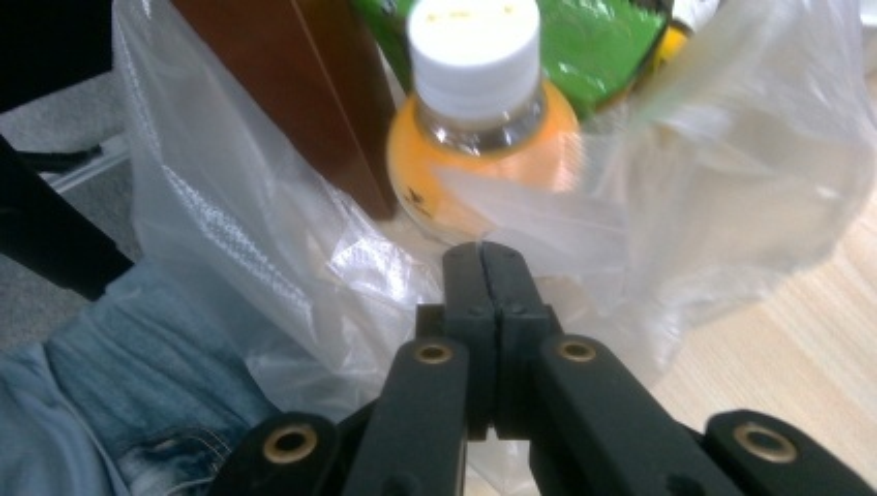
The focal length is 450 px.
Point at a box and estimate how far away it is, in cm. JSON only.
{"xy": [300, 94], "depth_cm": 16.1}
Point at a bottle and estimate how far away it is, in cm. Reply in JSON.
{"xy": [480, 133], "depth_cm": 11.4}
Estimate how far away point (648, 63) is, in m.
0.136
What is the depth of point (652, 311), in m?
0.212
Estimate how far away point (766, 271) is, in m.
0.227
